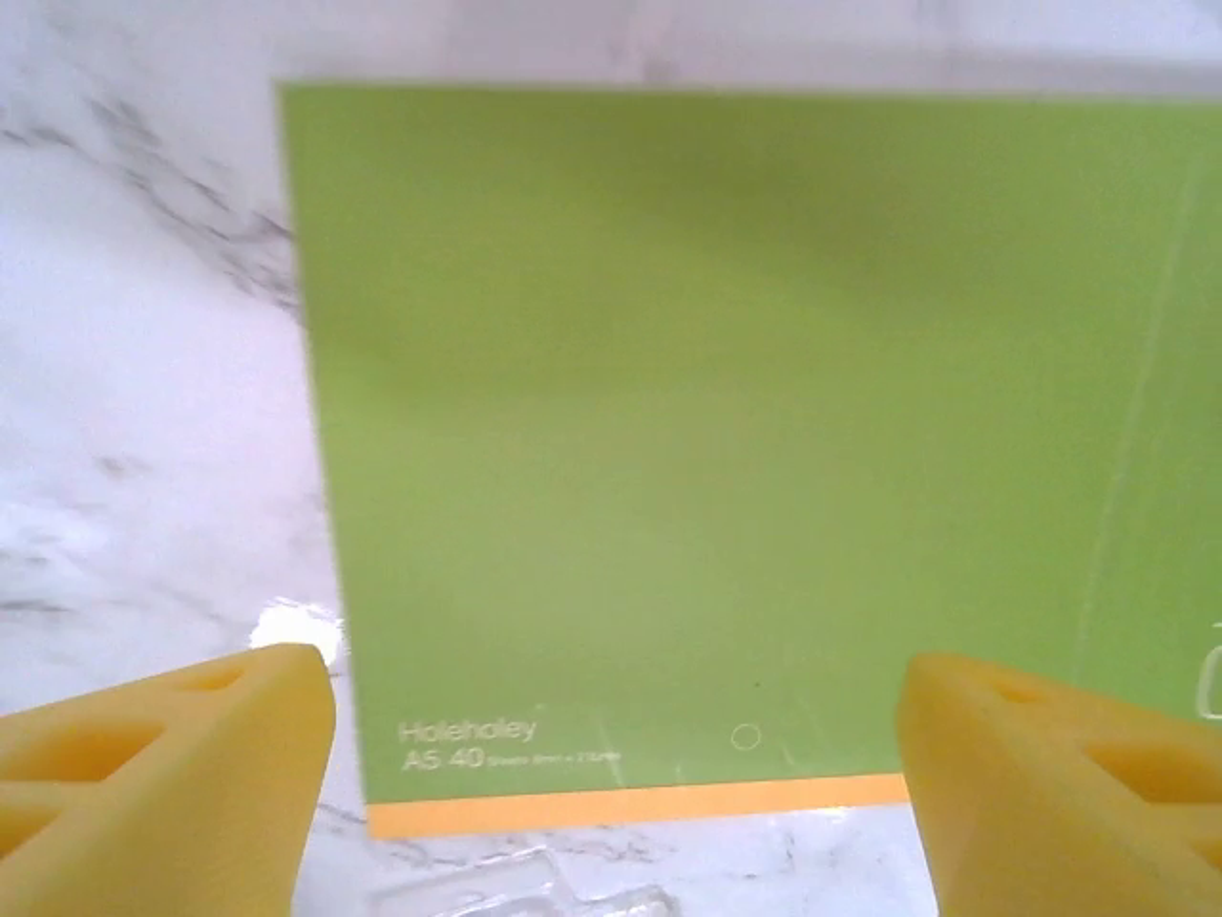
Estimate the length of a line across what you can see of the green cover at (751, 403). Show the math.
Real size: about 14.9 cm
Endpoints: (751, 96), (751, 810)
Apparent size = 810 - 96 = 714 px
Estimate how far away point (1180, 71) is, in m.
0.137
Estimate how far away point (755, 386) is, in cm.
14.2
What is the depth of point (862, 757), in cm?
16.9
